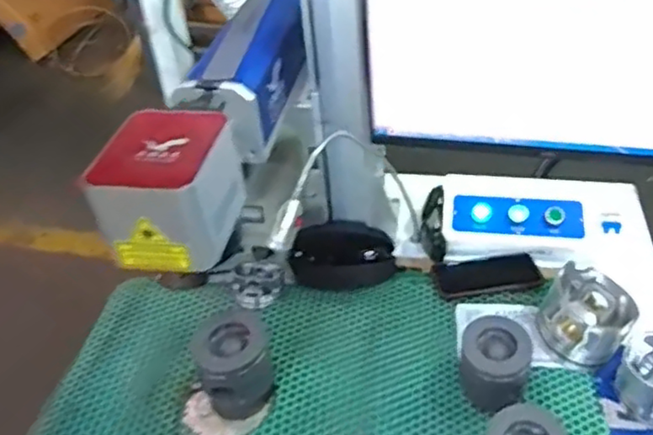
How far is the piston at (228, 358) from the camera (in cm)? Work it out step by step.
Edge pixels: (234, 308), (234, 421)
Real size ≈ 14.2 cm
Size in the image = 421 - 308 = 113 px
Focal length ≈ 630 px
Depth = focal length × real size / size in the image = 630 × 14.2 / 113 = 79.2 cm
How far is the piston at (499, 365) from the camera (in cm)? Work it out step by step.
Edge pixels: (495, 315), (495, 412)
Real size ≈ 12.4 cm
Size in the image = 412 - 315 = 97 px
Depth = focal length × real size / size in the image = 630 × 12.4 / 97 = 80.5 cm
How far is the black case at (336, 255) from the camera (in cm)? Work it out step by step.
Edge pixels: (288, 259), (394, 254)
Real size ≈ 16.5 cm
Size in the image = √((394 - 288)² + (259 - 254)²) = 106 px
Depth = focal length × real size / size in the image = 630 × 16.5 / 106 = 98.1 cm
